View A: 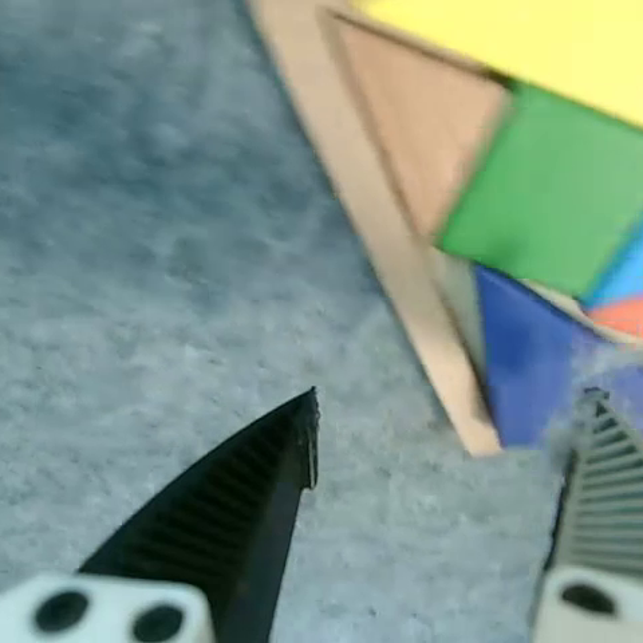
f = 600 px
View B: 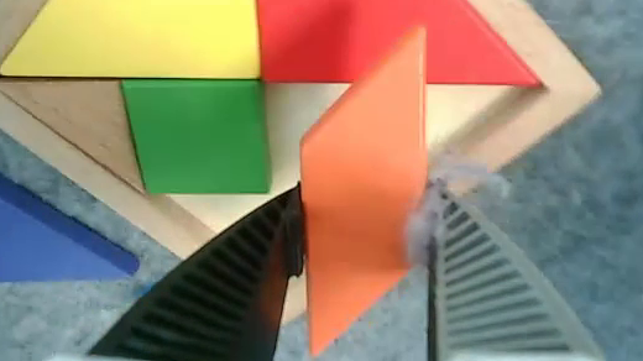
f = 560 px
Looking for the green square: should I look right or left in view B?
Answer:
left
